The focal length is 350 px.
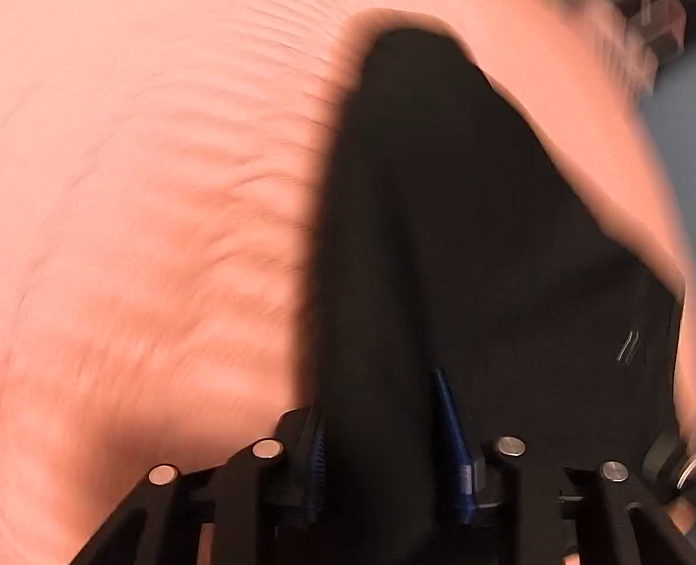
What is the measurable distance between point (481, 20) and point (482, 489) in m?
0.43

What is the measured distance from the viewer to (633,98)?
985mm

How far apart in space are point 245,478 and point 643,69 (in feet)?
5.69

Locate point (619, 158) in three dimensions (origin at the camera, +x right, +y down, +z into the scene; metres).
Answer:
(0.426, -0.210, 0.416)

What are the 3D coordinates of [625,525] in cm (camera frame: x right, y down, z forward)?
(5.2, 4.7, 3.9)

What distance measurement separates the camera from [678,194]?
85.2 cm

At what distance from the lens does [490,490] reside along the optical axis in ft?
0.21

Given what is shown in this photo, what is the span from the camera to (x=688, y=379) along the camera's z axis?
0.27 metres

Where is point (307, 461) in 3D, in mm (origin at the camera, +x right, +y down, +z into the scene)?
(-10, 40, 72)

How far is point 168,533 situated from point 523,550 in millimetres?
67

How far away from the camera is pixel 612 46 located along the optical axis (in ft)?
2.81

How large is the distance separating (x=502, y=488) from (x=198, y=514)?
2.75 inches

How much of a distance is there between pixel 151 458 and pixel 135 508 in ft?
0.09

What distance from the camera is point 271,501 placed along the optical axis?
0.207 feet

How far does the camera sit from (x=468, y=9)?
0.963 feet

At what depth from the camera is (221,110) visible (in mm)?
123

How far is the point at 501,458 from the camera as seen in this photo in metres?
0.07

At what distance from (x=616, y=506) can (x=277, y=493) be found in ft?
0.24
